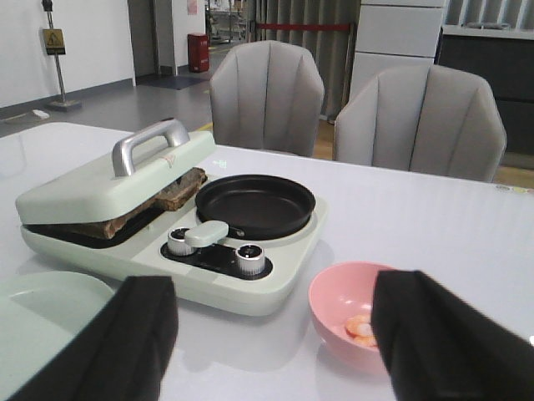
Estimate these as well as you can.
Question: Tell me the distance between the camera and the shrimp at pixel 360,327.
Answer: 16.5 inches.

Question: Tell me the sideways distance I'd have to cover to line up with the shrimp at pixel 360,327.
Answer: 3.6 inches to the right.

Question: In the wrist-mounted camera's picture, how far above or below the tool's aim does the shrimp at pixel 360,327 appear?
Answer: 8.1 inches down.

